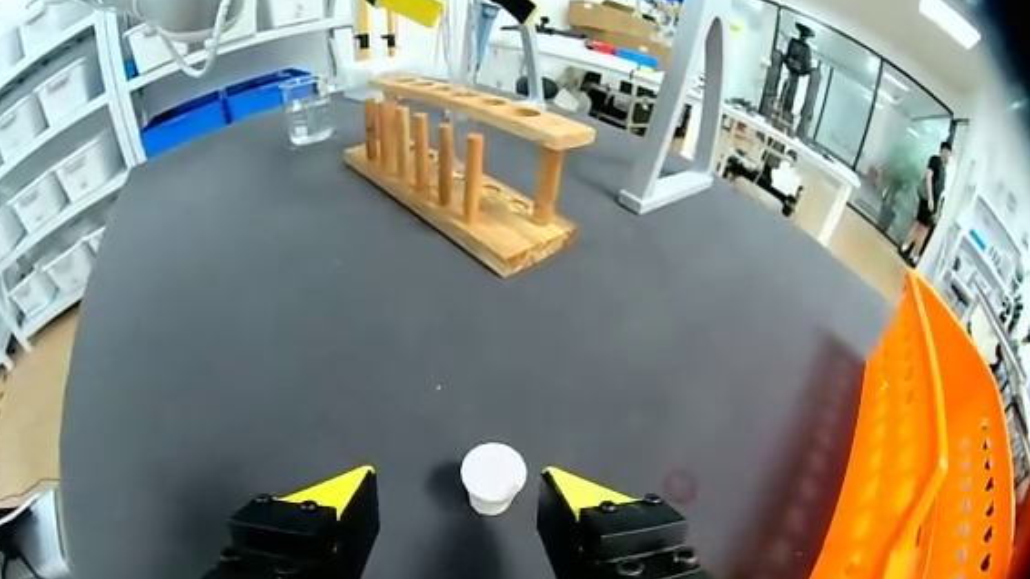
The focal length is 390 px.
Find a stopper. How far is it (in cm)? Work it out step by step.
Position in the image: (492, 476)
Opposite edges: (468, 500), (516, 452)
Span in pixels = √((516 − 468)² + (500 − 452)²) = 68 px
Real span ≈ 2.3 cm
Distance from the camera = focal length × real span / span in pixels = 390 × 2.3 / 68 = 13.2 cm
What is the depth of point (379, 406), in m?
0.17
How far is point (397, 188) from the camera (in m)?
0.29
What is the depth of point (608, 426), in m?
0.16
